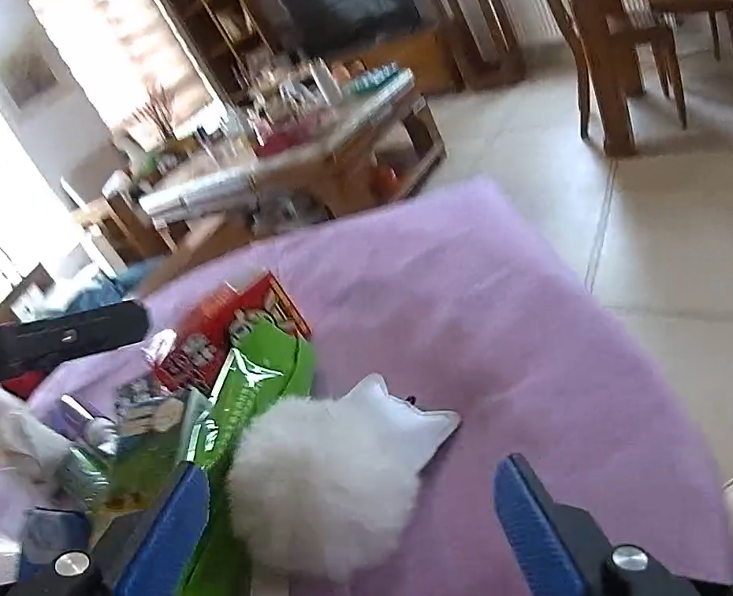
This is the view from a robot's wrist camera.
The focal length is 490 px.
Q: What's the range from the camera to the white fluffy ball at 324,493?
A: 16.3 centimetres
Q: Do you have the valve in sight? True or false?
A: False
